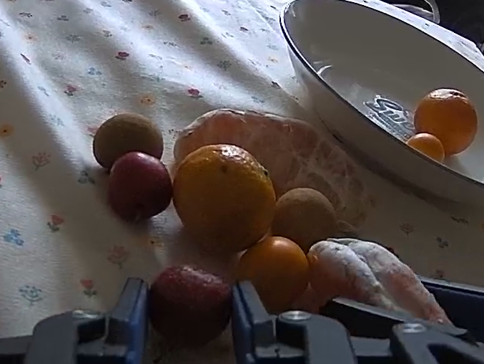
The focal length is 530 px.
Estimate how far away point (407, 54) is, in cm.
38.2
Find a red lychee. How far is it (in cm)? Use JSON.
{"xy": [191, 304], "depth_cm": 13.7}
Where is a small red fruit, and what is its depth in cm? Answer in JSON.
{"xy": [138, 184], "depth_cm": 19.2}
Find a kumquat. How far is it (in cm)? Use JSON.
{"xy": [274, 270], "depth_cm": 17.7}
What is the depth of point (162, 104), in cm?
26.2
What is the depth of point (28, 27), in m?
0.287
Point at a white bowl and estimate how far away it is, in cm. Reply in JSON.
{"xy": [356, 61], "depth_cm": 36.8}
